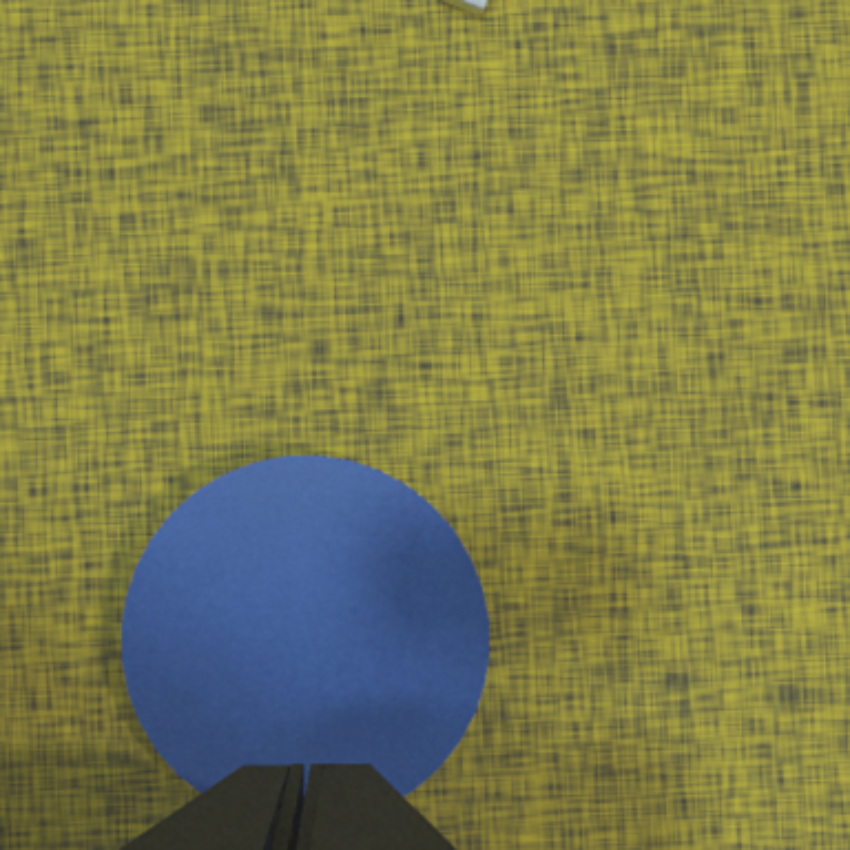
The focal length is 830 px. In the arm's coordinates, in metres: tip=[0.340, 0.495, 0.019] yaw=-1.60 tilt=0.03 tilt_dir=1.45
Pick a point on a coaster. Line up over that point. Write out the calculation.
Coaster: pixel (306, 625)
Going straight down, the gripper lands at: (340, 665)
Gap right in the image ≈ -0.009 m
Gap up in the image ≈ 0.012 m
Image right, in the arm's axes = (cos(yaw), sin(yaw)) = (cos(-1.60), sin(-1.60)) = (-0.029, -1.000)
Image up, in the arm's axes = (-sin(yaw), cos(yaw)) = (1.000, -0.029)
Move = gap right × image right + gap up × image up = -0.009 × (-0.029, -1.000) + 0.012 × (1.000, -0.029) = (0.012, 0.009) m
Target = tip + move = (0.340, 0.495) + (0.012, 0.009) = (0.352, 0.504) m
Distance to move = √(0.012² + 0.009²) = 0.015 m
Lined up to begin with (within 0.02 m)? 0.015 < 0.02, so yes
